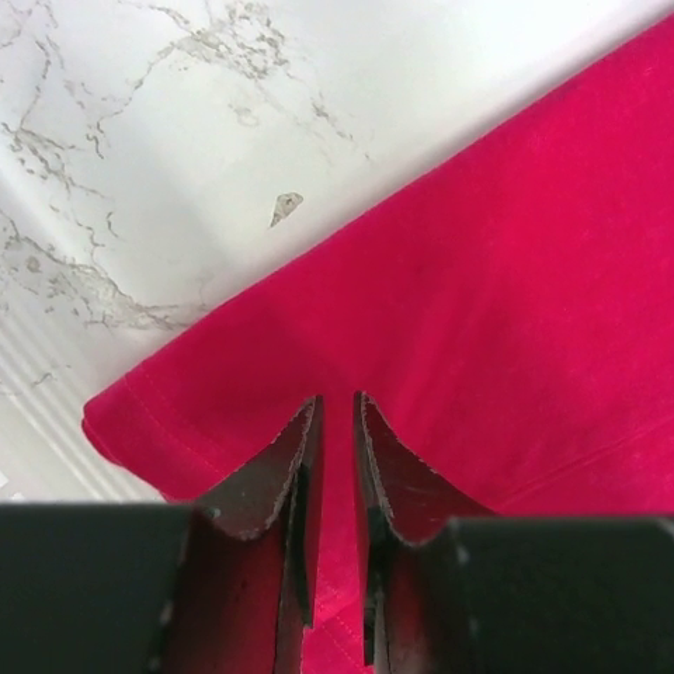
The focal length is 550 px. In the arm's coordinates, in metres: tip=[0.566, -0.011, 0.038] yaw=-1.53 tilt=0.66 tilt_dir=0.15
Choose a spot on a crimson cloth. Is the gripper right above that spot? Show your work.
Crimson cloth: pixel (559, 281)
Spot straight below the gripper: (341, 389)
Gap right in the image ≈ 0.061 m
Gap up in the image ≈ 0.033 m
Image right, in the arm's axes = (cos(yaw), sin(yaw)) = (cos(-1.53), sin(-1.53)) = (0.041, -0.999)
Image up, in the arm's axes = (-sin(yaw), cos(yaw)) = (0.999, 0.041)
Move = gap right · image right + gap up · image up = 0.061 · (0.041, -0.999) + 0.033 · (0.999, 0.041) = (0.035, -0.060) m
Goal = tip + move = (0.566, -0.011) + (0.035, -0.060) = (0.601, -0.071) m
Length of the move = √(0.035² + (-0.060)²) = 0.069 m
Lined up (within 0.02 m)? 0.069 ≥ 0.02, so no
